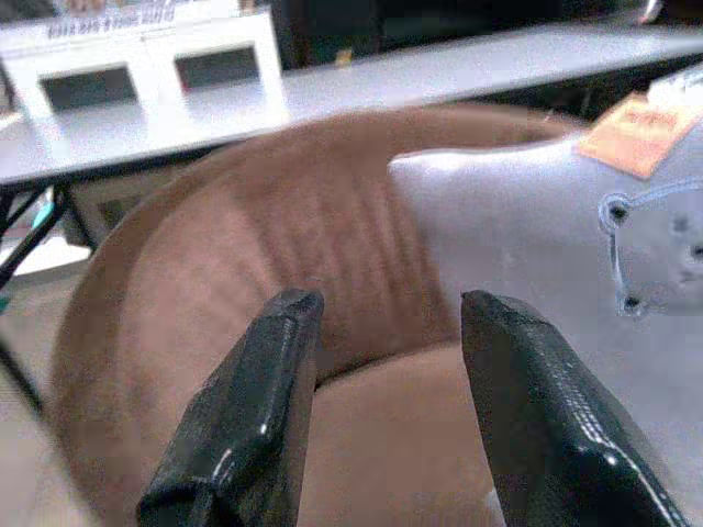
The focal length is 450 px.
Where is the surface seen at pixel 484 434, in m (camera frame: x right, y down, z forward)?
(0.026, 0.034, 0.088)

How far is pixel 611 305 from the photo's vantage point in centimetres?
28.7

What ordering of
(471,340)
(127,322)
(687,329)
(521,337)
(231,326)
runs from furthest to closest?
(231,326) → (127,322) → (687,329) → (471,340) → (521,337)

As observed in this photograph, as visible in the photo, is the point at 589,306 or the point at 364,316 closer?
the point at 589,306

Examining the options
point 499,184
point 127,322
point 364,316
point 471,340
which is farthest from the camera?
point 364,316

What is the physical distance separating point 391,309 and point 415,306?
0.127 feet

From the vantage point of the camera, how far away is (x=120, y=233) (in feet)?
1.78

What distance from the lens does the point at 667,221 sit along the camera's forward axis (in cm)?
26.2

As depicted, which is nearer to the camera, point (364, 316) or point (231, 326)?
point (231, 326)

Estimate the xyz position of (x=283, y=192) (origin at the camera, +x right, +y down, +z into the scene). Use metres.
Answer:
(-0.101, -0.103, 0.626)

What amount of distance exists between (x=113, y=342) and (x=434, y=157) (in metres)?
0.36

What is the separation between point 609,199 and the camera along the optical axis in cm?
28.3

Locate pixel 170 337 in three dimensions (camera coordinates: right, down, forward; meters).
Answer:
(-0.204, 0.079, 0.488)

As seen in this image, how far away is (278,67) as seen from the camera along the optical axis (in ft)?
4.15

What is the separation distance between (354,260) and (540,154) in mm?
361

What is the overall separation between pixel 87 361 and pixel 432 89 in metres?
0.72

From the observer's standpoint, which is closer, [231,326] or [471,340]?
[471,340]

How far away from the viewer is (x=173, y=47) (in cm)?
117.9

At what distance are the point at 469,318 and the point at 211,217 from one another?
20.96 inches

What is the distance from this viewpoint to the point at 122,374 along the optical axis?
0.44 metres

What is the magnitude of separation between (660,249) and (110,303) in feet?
1.63

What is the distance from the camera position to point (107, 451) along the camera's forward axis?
41.8cm

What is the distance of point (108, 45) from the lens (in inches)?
44.94
